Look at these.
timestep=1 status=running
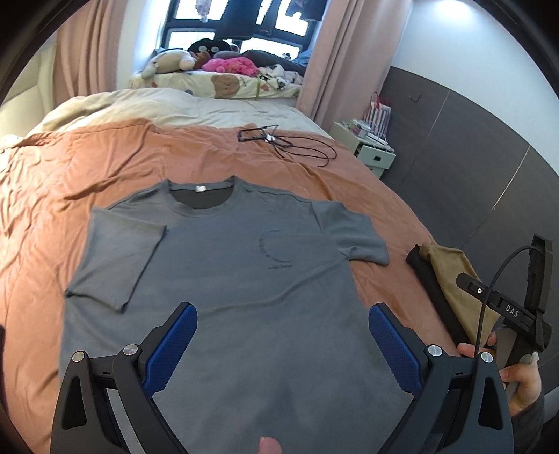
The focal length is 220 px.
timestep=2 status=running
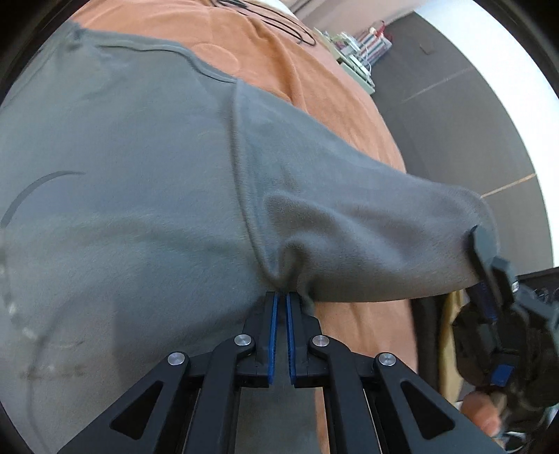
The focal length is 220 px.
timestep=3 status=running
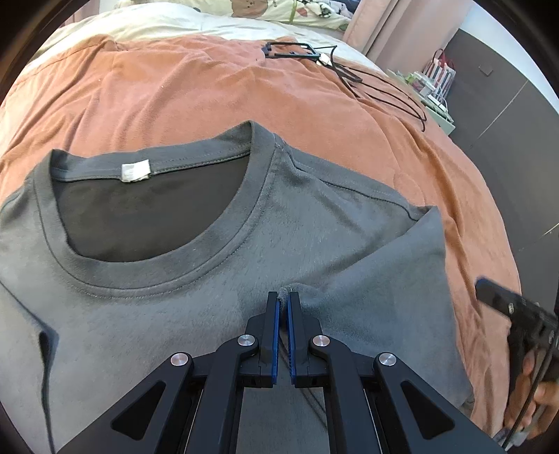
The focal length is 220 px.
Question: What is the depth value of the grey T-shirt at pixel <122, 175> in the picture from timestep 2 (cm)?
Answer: 8.5 centimetres

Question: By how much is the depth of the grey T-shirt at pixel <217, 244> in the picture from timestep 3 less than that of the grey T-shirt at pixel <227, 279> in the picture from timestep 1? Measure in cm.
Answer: 21.9 centimetres

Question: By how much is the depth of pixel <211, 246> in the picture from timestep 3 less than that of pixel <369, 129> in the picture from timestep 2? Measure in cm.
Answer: 17.2 centimetres

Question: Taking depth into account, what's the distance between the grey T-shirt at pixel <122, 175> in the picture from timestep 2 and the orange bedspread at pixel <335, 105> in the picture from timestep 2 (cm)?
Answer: 26.4 centimetres

